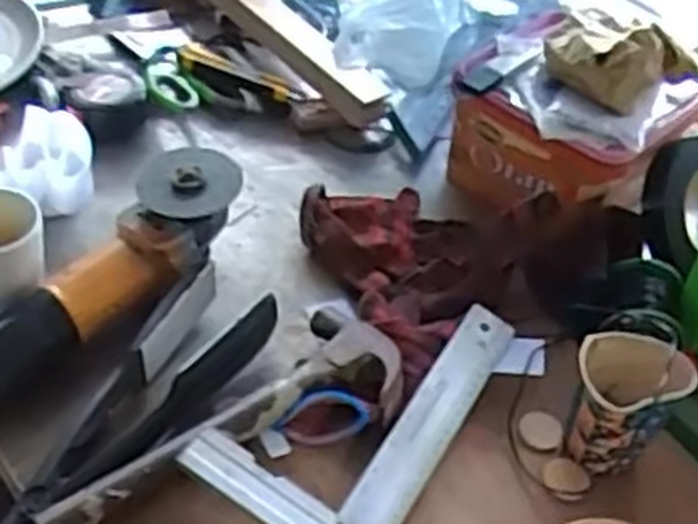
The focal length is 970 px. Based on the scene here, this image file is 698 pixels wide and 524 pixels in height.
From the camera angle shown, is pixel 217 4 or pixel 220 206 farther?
pixel 217 4

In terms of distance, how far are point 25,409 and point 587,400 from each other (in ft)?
1.353

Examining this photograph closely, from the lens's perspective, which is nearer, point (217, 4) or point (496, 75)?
point (496, 75)

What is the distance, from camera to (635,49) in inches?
33.68

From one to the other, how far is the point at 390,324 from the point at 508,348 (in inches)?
3.78

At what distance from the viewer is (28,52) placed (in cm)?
100.4

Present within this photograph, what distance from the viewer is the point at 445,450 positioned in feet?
2.352

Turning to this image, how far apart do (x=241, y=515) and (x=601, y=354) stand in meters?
0.281

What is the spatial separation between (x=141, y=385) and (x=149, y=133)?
1.000ft

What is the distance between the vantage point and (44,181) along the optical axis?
80.2 cm

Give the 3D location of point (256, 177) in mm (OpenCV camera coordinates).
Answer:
(-90, -82, 944)

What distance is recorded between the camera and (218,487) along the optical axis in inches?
25.75

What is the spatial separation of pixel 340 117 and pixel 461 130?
0.133 meters

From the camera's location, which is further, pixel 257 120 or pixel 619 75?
pixel 257 120

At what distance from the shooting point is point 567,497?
708mm

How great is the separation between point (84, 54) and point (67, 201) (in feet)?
0.877

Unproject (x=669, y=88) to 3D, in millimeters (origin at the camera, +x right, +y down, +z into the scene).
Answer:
(298, -161, 914)

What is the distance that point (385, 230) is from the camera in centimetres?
90.0

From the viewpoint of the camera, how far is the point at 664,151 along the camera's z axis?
0.876 meters

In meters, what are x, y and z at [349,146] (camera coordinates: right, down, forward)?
(0.001, -0.120, 1.007)

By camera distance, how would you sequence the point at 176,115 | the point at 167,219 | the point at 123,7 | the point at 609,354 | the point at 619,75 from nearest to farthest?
the point at 609,354 < the point at 167,219 < the point at 619,75 < the point at 176,115 < the point at 123,7

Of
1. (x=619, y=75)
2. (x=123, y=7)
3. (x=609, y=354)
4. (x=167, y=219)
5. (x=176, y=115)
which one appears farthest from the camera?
(x=123, y=7)

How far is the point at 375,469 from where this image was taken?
687 millimetres
